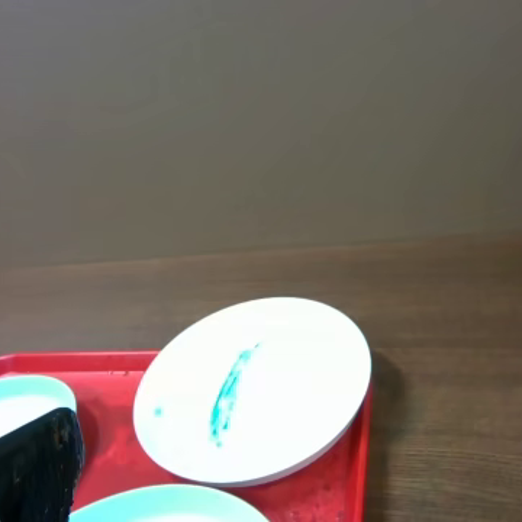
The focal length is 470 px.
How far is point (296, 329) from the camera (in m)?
0.413
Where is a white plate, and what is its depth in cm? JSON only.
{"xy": [277, 348], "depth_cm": 40.5}
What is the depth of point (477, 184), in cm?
57.2
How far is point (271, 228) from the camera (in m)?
0.644
